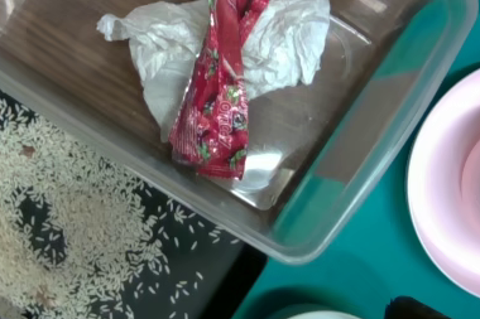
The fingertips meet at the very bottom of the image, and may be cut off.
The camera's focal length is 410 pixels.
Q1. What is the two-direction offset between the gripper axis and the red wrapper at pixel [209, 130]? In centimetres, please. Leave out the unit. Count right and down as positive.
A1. [1.3, 2.4]

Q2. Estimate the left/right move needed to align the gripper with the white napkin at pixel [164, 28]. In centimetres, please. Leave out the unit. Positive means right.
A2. -1.6

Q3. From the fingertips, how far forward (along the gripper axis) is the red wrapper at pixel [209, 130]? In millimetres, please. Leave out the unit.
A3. 181

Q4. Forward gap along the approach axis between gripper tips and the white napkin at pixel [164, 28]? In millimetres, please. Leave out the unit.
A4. 202

